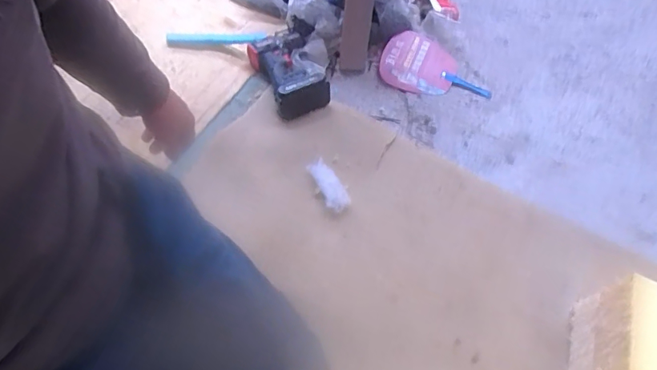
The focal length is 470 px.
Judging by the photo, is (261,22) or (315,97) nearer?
(315,97)

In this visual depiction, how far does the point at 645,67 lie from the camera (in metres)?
1.177

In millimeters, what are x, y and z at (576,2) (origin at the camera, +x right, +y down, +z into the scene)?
(667, -490, 1272)

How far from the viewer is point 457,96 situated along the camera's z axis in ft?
3.593

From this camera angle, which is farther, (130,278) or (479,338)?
(479,338)

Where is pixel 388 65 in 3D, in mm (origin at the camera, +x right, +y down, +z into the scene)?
(141, -280, 1106)

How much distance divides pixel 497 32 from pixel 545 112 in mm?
277

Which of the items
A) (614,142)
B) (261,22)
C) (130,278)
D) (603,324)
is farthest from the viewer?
(261,22)

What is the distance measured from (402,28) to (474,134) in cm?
31.4

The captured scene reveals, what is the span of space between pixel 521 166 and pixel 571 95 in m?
0.276

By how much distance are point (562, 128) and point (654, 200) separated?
0.230m

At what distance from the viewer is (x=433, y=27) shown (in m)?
1.172

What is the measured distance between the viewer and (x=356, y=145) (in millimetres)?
965

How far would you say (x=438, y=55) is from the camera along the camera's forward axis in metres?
1.130

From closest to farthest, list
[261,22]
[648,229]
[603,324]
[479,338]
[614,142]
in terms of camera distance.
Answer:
1. [603,324]
2. [479,338]
3. [648,229]
4. [614,142]
5. [261,22]

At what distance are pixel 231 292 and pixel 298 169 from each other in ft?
1.296

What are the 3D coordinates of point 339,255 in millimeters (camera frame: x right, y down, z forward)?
(20, 128, 861)

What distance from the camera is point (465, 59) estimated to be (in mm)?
1145

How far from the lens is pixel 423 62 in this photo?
111.1 centimetres

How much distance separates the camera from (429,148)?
1.003 metres

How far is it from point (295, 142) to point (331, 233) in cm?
20.0

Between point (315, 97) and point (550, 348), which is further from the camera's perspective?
point (315, 97)

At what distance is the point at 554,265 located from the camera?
87.7 cm
